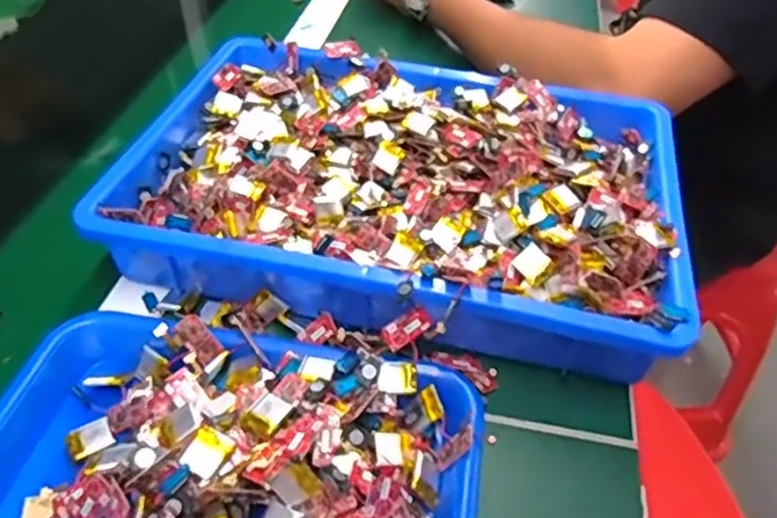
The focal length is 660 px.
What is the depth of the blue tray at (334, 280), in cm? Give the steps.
Edge pixels: (72, 208), (699, 335)
True span ~ 45.3 cm
Span in the image = sqrt((699 - 72)**2 + (335 - 208)**2) = 640 px
Depth = focal length * true span / span in the image = 660 * 45.3 / 640 = 46.7 cm
